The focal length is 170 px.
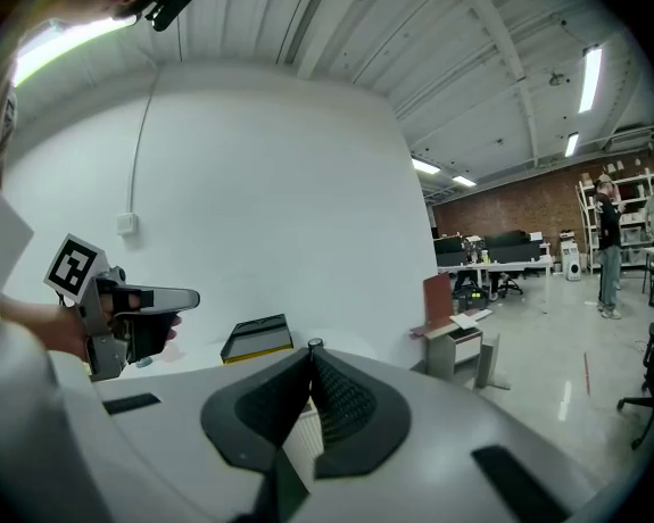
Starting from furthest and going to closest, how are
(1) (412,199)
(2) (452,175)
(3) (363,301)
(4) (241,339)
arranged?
1. (2) (452,175)
2. (1) (412,199)
3. (3) (363,301)
4. (4) (241,339)

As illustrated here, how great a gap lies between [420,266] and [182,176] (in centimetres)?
160.8

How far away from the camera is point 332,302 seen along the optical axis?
2.930ft

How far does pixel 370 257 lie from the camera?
1.03 metres

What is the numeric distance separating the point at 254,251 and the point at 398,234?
956 millimetres

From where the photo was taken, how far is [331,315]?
2.897 feet

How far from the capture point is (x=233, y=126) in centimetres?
71.3

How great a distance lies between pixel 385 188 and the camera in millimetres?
1155

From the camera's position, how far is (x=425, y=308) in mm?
1263

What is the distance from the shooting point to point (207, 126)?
648 millimetres

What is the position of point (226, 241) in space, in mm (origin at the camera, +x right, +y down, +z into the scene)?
(-442, -90, 686)

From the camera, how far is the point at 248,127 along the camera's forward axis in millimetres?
750

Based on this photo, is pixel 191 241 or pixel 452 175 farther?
pixel 452 175

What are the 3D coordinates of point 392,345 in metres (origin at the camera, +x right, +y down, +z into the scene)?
(0.458, 0.571, 1.073)

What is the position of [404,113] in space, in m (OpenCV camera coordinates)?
(0.972, -1.818, 1.633)

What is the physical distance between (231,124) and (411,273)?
1.49 meters

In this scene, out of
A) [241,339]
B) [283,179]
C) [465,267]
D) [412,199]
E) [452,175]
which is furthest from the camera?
[452,175]

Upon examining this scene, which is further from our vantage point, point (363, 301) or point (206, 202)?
point (363, 301)

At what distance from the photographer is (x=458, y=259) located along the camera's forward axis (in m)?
2.71

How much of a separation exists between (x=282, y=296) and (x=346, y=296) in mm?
353

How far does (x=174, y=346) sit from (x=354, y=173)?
131.1 centimetres

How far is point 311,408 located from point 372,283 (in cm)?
83.4
